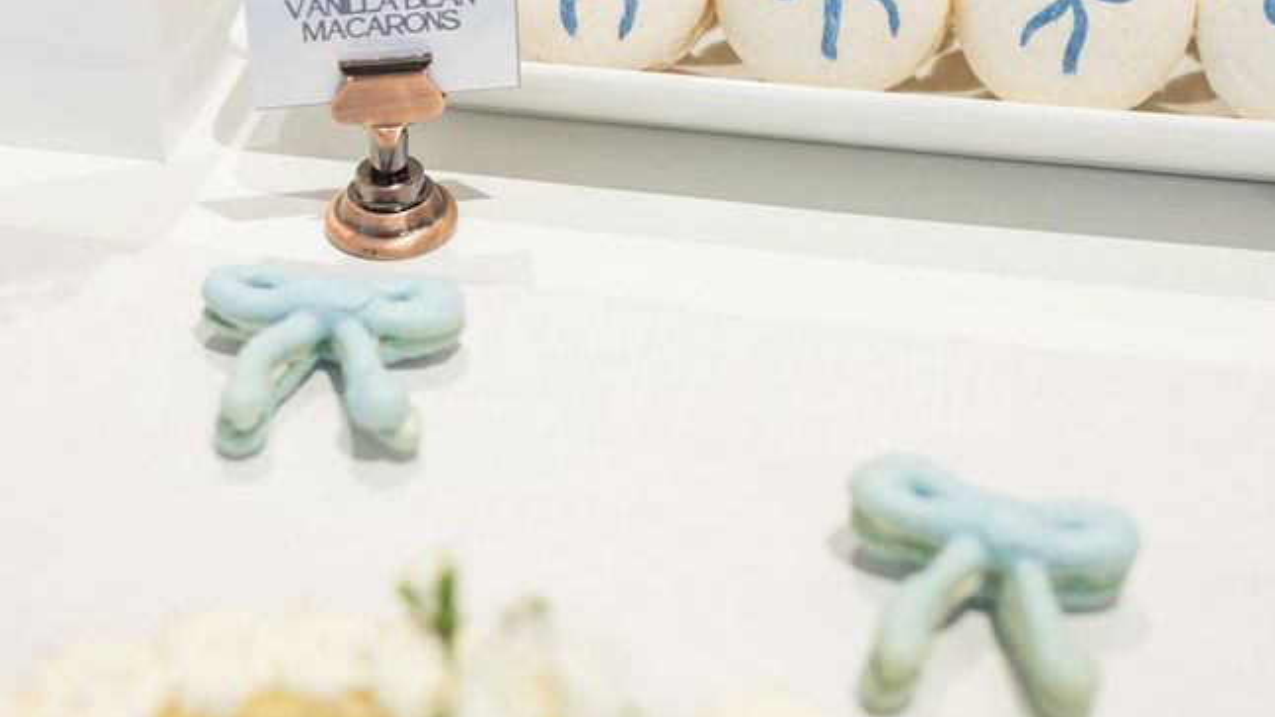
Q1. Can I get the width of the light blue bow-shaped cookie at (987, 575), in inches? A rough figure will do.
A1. Somewhere near 2 in.

